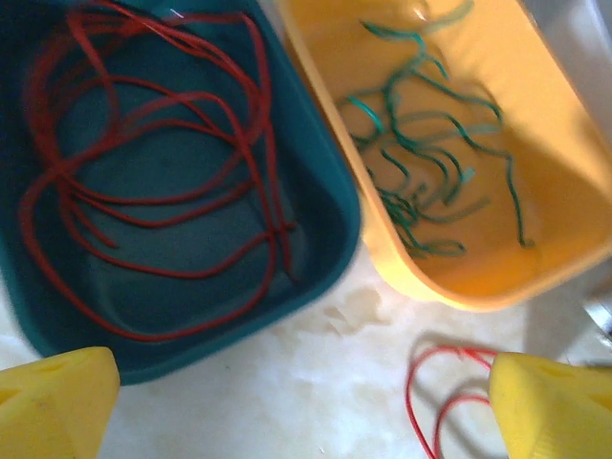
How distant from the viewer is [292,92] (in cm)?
20.6

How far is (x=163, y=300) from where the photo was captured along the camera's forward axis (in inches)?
8.75

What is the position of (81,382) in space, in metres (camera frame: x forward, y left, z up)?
(0.081, 0.047, -0.032)

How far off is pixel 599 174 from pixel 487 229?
0.07 meters

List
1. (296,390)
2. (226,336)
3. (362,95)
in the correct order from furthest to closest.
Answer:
(362,95)
(296,390)
(226,336)

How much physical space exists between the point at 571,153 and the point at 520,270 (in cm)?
8.6

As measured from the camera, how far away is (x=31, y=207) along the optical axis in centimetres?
19.5

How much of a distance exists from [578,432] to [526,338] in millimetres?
223

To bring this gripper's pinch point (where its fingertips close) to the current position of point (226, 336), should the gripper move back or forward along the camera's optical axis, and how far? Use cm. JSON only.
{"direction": "forward", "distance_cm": 7.8}

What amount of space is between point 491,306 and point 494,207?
11.5cm

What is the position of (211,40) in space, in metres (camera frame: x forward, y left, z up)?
(0.269, 0.063, 0.138)

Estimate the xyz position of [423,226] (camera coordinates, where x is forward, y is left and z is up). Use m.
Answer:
(0.263, -0.086, 0.005)

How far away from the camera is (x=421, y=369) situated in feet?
0.79

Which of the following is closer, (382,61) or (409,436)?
(409,436)

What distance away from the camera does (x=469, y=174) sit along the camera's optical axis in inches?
10.93

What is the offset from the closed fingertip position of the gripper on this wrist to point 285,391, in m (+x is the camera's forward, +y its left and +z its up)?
(0.130, 0.009, -0.060)

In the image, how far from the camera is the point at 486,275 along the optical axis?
25.1 cm

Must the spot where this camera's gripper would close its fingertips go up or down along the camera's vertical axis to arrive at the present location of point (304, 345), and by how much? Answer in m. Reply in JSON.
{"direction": "down", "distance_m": 0.035}

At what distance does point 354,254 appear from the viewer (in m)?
0.19

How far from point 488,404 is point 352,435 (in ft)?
0.30

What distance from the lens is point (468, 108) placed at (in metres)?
0.30

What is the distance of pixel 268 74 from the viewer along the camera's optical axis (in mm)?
215

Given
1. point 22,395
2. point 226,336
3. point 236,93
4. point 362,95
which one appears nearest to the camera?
point 22,395

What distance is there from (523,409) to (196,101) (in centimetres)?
25.1

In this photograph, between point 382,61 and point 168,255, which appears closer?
point 168,255

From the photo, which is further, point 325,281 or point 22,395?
point 325,281

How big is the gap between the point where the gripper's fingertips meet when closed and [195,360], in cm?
8.9
